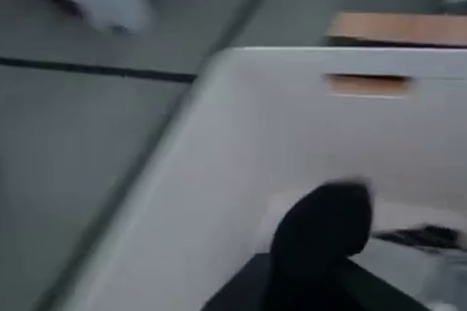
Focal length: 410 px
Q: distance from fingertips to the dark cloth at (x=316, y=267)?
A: 14 mm
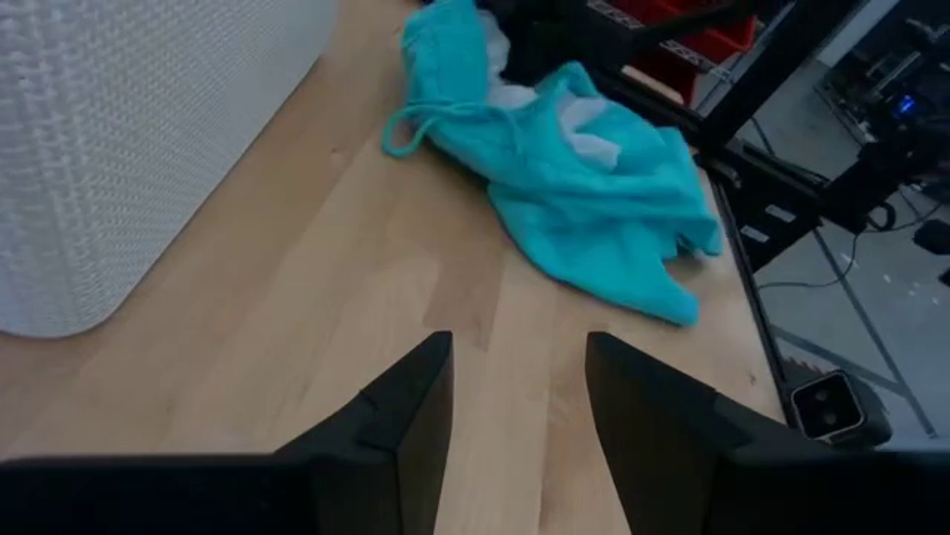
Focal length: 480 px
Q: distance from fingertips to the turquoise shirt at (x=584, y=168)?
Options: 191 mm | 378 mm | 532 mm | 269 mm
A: 269 mm
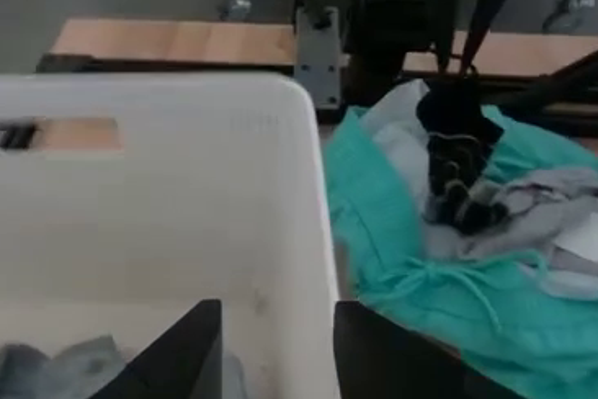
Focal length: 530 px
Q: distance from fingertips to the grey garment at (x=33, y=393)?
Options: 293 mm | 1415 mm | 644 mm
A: 293 mm
